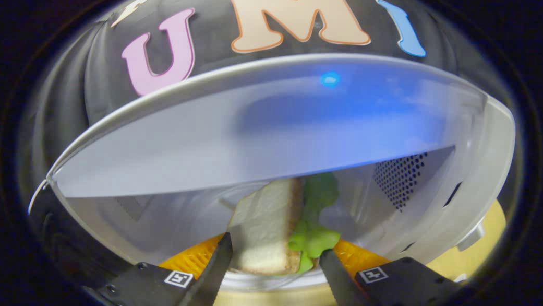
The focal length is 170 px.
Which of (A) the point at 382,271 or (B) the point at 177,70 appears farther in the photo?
(B) the point at 177,70

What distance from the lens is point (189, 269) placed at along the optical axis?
7.1 centimetres

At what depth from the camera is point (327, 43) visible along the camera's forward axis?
0.319 metres

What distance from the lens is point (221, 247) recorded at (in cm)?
10.6

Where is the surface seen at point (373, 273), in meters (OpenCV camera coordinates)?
(0.056, 0.072, 0.054)

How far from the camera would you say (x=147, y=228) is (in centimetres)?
13.9

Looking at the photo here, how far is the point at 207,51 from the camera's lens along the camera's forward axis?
330 mm

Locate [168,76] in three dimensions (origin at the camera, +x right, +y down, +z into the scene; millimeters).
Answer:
(-284, -249, 353)

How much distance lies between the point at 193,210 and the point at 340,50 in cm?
50.9

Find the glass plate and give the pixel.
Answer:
[255,281]

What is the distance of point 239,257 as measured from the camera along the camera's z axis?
119 mm

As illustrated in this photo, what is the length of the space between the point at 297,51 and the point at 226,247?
444mm

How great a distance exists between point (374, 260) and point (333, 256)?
3.1cm

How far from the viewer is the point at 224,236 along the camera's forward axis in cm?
12.8

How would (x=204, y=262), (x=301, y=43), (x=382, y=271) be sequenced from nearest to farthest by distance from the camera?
(x=382, y=271), (x=204, y=262), (x=301, y=43)

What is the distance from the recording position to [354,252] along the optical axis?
9.0 centimetres

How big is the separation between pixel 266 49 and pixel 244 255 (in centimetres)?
44.5

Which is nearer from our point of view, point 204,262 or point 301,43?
point 204,262
